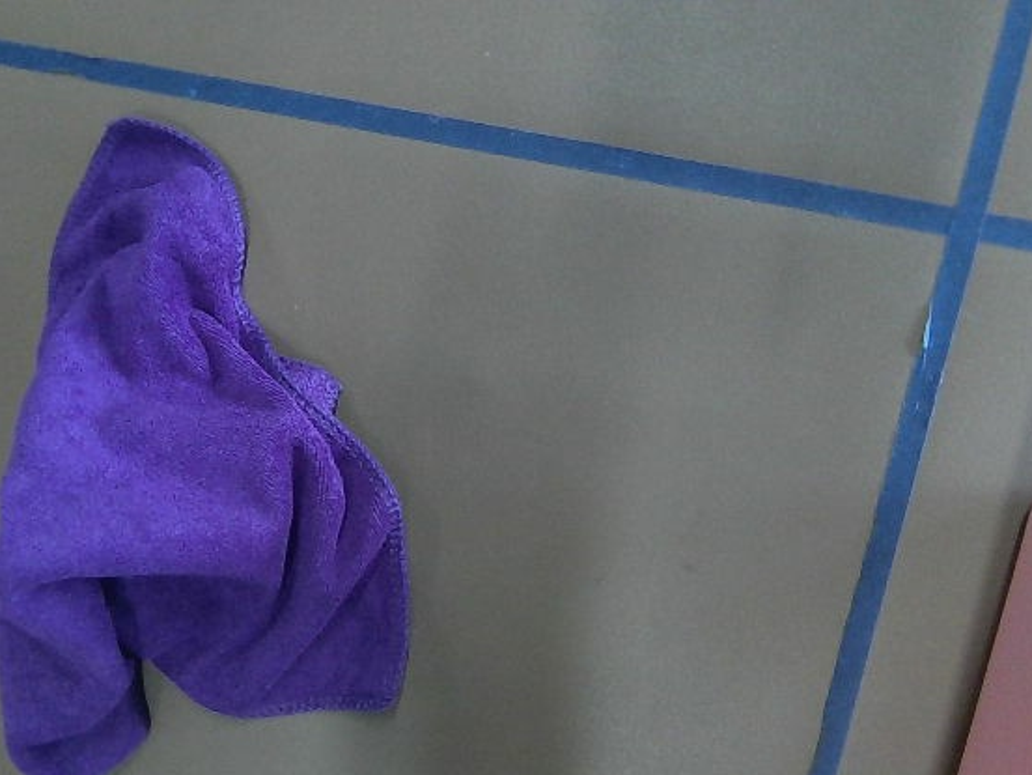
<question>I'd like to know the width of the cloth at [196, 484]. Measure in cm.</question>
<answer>11.4 centimeters</answer>
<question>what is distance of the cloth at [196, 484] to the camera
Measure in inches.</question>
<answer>11.7 inches</answer>
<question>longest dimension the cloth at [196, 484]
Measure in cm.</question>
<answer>22.6 centimeters</answer>
